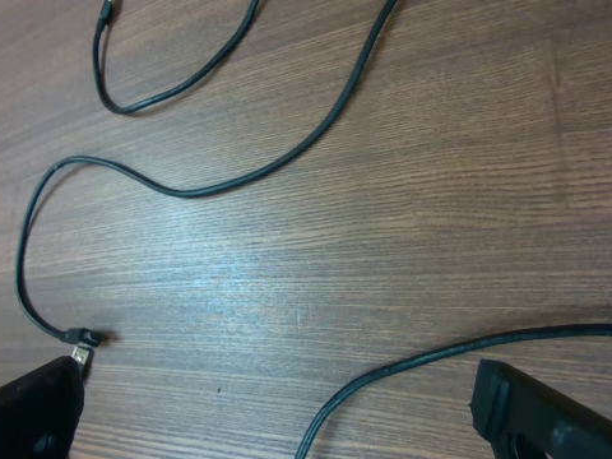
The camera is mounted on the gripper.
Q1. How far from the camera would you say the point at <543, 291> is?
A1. Approximately 21 centimeters.

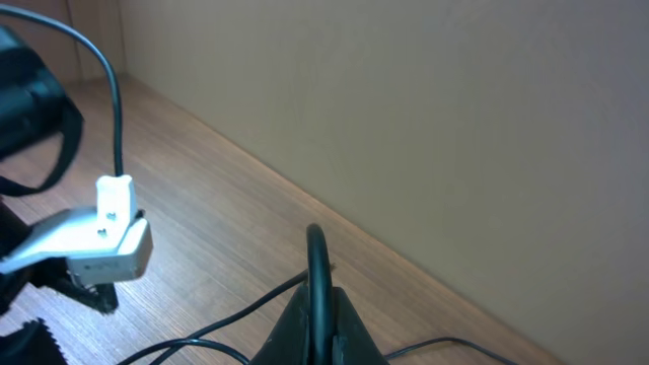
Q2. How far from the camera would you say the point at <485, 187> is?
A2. Approximately 51 centimeters.

